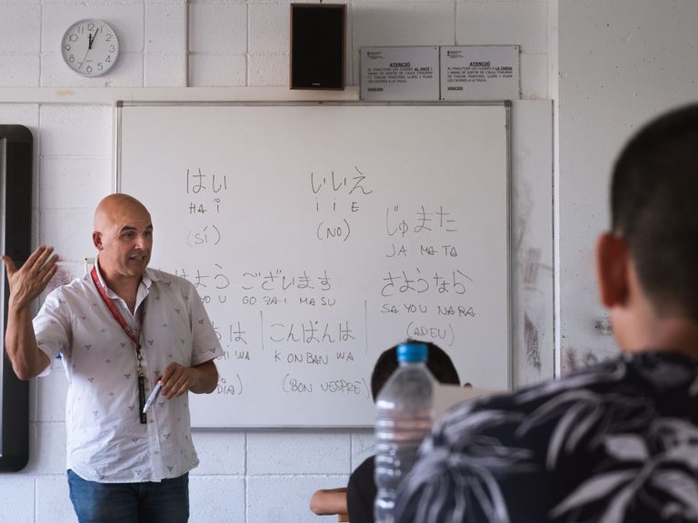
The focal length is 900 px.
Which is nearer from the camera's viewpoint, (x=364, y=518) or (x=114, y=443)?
(x=364, y=518)

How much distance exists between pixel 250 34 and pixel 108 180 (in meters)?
0.88

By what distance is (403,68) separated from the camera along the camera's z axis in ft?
12.7

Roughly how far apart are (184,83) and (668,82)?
2051mm

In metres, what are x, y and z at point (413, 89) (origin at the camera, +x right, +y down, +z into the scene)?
(0.28, -0.74, 3.86)

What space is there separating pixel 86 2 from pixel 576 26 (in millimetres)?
2113

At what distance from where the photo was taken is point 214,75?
391cm

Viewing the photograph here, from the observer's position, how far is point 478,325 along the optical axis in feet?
12.4

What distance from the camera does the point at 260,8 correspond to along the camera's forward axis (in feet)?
12.9

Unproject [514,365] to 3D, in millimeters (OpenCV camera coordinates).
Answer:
(694, 436, 3769)

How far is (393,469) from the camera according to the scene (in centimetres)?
118

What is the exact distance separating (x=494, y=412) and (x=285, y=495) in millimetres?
3168

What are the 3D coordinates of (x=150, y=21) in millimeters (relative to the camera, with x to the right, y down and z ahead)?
(-867, -1049, 3931)

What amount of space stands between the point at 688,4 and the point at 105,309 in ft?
8.77

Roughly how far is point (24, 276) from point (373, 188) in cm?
166

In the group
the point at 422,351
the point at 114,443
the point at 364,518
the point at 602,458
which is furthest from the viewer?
the point at 114,443

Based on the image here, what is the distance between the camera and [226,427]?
376cm

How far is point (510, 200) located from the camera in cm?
380

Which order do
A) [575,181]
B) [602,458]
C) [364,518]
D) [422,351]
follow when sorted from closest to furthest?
[602,458], [422,351], [364,518], [575,181]

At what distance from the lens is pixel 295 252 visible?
12.5ft

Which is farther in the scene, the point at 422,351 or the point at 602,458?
the point at 422,351

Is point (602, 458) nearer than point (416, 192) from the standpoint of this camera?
Yes

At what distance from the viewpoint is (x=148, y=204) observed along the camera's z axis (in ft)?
12.5
